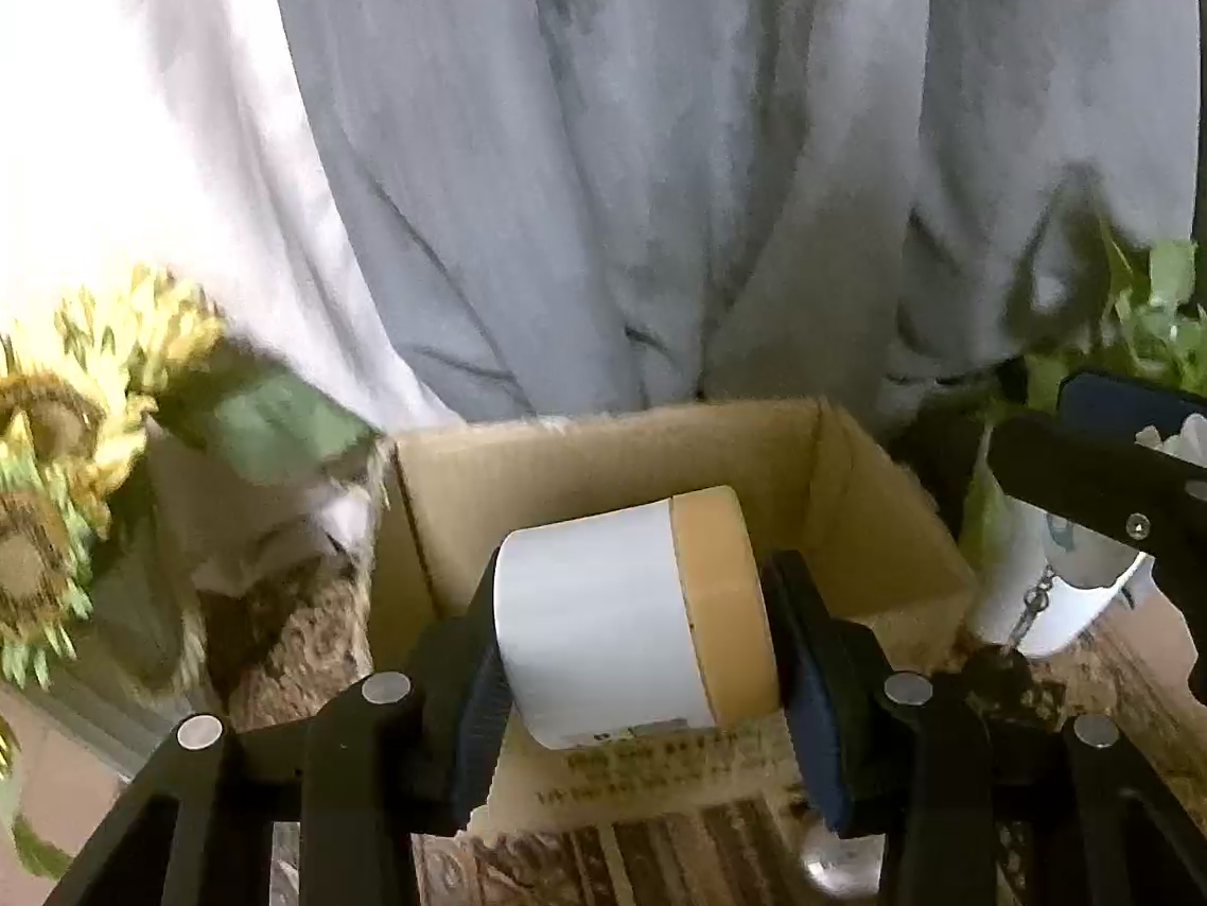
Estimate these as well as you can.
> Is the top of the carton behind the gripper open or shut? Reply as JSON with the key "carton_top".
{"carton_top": "open"}
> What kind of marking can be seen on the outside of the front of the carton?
It has dark printed lettering.
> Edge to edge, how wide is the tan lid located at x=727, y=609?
0.010 metres
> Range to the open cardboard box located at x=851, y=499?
0.324 metres
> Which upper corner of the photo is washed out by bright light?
The upper left
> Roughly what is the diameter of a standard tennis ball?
A standard tennis ball is about 6.7 centimetres across.
